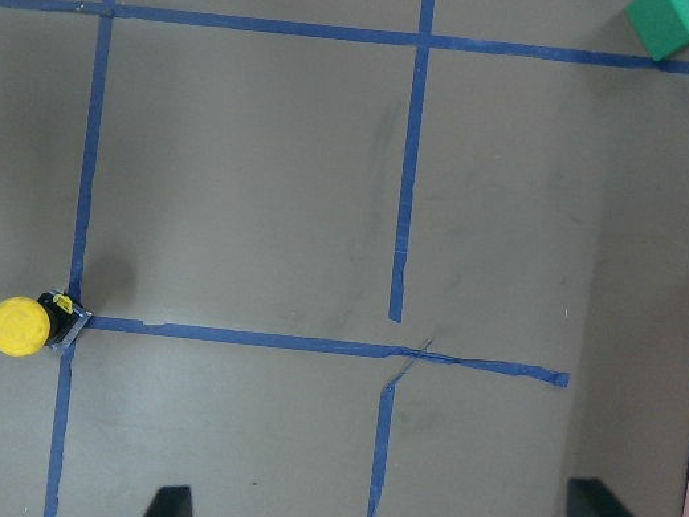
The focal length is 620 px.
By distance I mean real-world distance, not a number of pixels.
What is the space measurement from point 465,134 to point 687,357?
0.775 ft

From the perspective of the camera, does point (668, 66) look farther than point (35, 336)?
Yes

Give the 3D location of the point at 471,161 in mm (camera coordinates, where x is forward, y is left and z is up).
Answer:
(469, -95, 73)

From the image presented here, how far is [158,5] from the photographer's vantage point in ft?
1.533

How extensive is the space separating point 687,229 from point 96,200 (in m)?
0.446

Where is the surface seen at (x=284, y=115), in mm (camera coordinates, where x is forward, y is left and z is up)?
(467, 46, 107)

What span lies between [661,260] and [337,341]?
25.2 centimetres

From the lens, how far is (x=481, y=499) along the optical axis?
1.514ft

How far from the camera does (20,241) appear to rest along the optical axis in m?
0.460

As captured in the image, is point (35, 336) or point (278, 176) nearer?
point (35, 336)

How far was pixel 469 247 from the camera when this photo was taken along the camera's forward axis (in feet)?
1.532

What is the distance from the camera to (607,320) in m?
0.467

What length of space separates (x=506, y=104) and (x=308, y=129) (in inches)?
5.94

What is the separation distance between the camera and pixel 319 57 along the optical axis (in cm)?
46.9

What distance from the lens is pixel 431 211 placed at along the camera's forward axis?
0.467m

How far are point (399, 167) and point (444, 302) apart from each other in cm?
10.7

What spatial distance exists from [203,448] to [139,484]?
0.182ft

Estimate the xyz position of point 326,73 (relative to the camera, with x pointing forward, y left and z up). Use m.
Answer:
(0.468, 0.014, 0.139)

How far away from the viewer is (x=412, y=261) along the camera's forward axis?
1.528 feet

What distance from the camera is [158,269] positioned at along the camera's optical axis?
461 millimetres

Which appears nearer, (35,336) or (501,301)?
(35,336)
